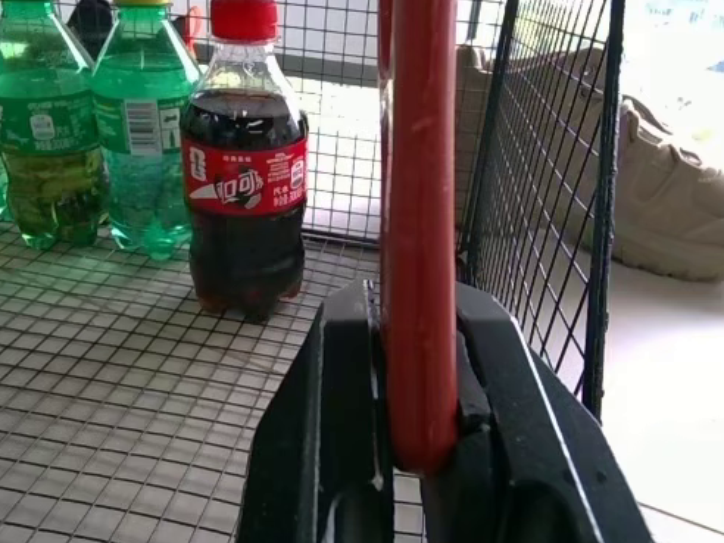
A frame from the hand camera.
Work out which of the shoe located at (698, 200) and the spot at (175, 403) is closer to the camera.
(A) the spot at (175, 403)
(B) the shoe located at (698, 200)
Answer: A
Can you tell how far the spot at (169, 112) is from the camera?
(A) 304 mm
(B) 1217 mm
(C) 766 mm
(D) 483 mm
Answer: A
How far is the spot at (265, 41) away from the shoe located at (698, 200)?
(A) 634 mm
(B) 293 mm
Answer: B
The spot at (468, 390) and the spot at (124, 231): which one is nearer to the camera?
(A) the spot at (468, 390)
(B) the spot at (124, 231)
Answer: A
